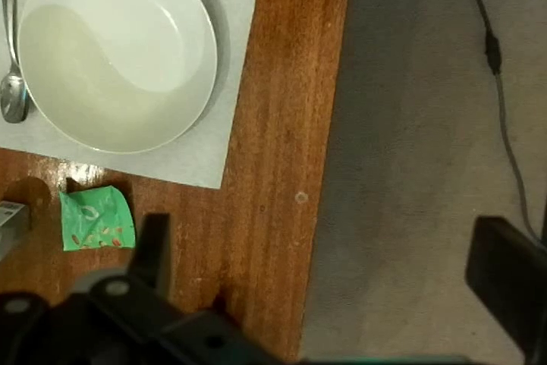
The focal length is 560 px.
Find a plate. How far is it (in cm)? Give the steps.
Location: (119, 54)
Opposite edges: (19, 50), (217, 50)
Size in the image = 217 - 19 = 198 px
True size ~ 21.7 cm
Depth = focal length * true size / size in the image = 560 * 21.7 / 198 = 61.4 cm
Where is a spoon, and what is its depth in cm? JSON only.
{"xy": [14, 99], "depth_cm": 65.3}
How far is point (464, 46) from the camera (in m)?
1.292
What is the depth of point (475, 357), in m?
1.524
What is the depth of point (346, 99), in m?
1.356
